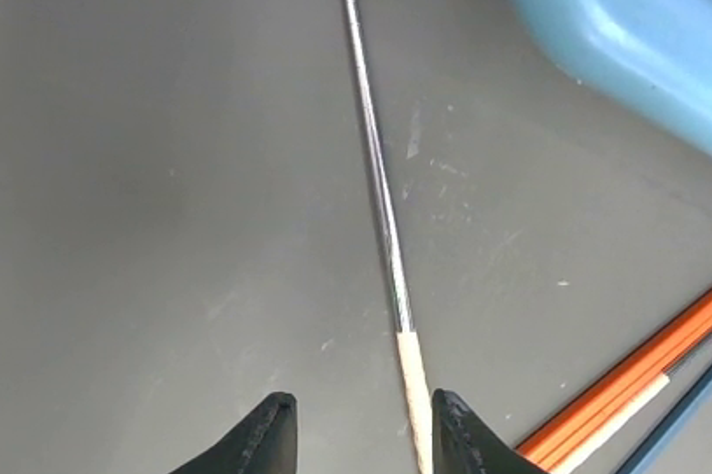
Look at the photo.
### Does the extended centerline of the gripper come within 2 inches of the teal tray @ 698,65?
no

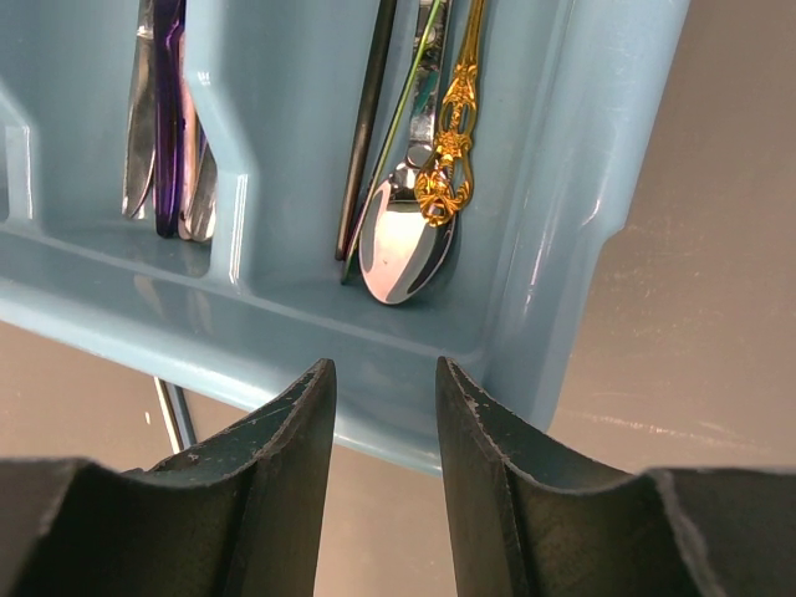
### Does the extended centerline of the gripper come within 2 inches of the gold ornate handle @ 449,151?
yes

